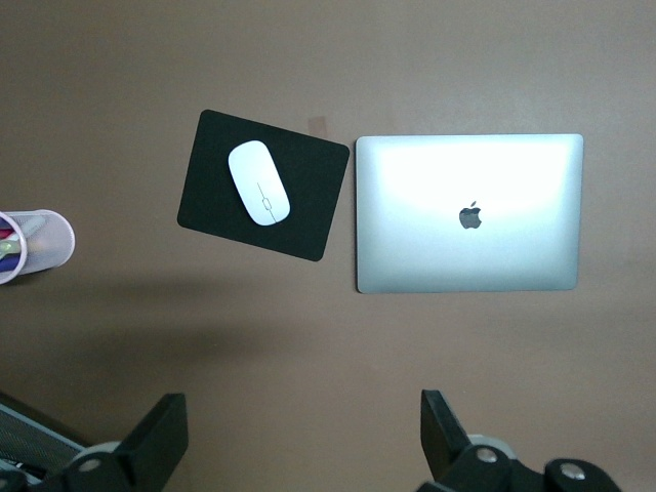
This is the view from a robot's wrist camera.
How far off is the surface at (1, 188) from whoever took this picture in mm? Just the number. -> 538
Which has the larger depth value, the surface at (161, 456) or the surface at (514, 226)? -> surface at (514, 226)
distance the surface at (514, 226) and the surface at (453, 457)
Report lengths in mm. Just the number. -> 484
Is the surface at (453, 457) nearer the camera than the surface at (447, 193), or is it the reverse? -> surface at (453, 457)
